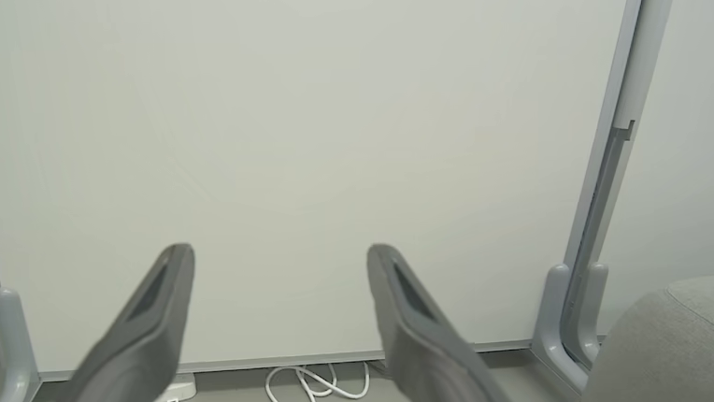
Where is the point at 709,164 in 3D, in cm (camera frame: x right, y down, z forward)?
(62.9, -6.5, 89.5)

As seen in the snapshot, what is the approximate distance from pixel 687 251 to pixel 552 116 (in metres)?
0.436

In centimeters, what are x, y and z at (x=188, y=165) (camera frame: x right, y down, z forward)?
(-25.3, -5.5, 66.7)

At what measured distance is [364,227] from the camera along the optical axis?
0.772 meters

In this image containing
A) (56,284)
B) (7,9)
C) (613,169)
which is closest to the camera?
(7,9)

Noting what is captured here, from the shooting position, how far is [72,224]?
2.133ft

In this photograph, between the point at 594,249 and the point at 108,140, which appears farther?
the point at 594,249

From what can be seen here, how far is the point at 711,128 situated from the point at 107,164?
39.65 inches

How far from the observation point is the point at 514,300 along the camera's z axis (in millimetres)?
897

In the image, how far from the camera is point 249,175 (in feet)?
2.282

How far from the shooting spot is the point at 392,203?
77.0cm

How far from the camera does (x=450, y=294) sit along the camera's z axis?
85.6cm

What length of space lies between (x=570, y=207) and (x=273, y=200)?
52.3 centimetres

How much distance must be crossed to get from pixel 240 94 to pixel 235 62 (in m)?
0.045

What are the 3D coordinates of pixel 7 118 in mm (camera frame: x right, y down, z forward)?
(-487, -119, 585)

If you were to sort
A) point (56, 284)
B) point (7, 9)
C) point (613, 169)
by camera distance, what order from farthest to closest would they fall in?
point (613, 169), point (56, 284), point (7, 9)

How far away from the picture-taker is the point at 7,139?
0.592 m

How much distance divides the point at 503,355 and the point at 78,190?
34.66 inches

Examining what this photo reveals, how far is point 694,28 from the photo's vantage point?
79.6 centimetres

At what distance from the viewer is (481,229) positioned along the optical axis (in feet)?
2.718

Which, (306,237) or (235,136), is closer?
(235,136)

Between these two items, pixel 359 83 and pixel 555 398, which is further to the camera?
pixel 555 398

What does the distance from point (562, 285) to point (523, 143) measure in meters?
0.299
